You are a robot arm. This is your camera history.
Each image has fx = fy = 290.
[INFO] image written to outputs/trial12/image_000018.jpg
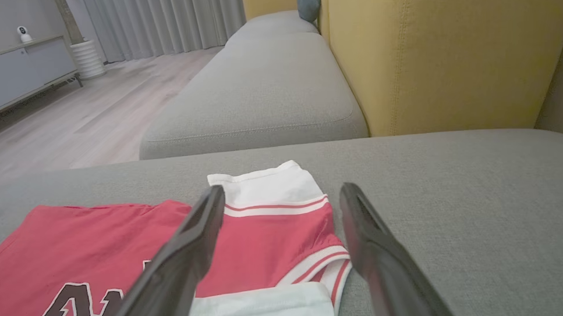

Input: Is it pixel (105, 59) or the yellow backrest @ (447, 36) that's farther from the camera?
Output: pixel (105, 59)
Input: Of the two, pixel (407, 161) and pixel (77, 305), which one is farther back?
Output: pixel (407, 161)
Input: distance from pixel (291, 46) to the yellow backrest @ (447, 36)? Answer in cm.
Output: 83.6
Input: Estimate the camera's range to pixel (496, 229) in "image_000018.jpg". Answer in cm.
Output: 27.3
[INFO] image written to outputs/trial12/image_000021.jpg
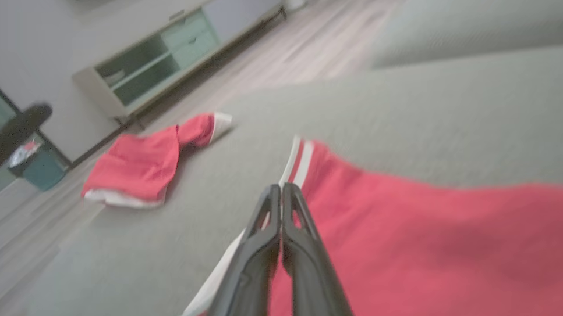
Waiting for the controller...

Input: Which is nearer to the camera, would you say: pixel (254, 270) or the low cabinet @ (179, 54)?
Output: pixel (254, 270)
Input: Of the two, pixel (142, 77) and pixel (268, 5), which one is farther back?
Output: pixel (268, 5)
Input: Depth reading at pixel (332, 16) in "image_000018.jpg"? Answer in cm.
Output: 129.9
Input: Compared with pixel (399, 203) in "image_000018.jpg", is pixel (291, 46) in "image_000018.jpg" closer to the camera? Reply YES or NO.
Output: NO.
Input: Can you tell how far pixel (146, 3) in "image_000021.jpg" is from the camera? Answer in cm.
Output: 229.4
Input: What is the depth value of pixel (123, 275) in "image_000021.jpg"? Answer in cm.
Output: 26.3
